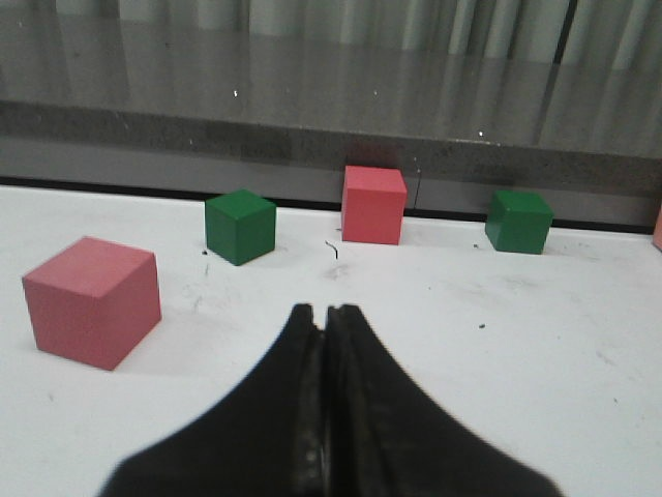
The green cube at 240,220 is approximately 63 mm in width.
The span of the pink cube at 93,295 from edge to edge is 94 mm.
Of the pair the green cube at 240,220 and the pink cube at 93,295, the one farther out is the green cube.
